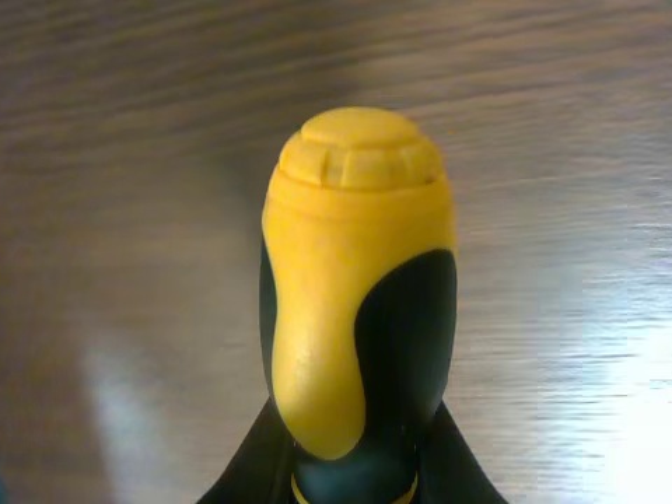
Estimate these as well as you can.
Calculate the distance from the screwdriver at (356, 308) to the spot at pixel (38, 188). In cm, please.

14.0

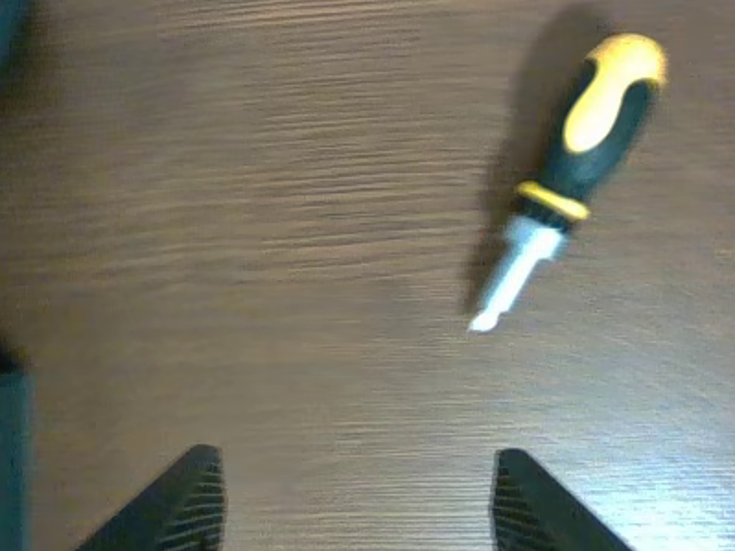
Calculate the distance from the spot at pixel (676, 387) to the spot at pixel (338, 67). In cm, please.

18.9

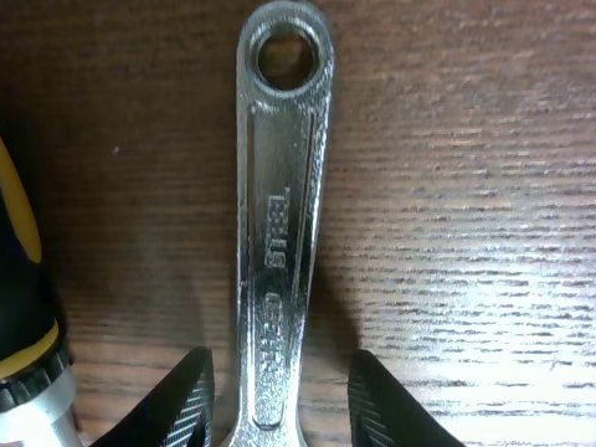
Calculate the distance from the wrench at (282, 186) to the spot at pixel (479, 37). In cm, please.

4.6

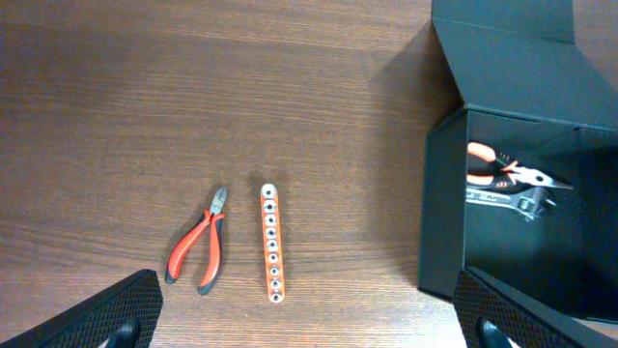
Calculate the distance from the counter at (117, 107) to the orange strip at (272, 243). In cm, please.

23.7

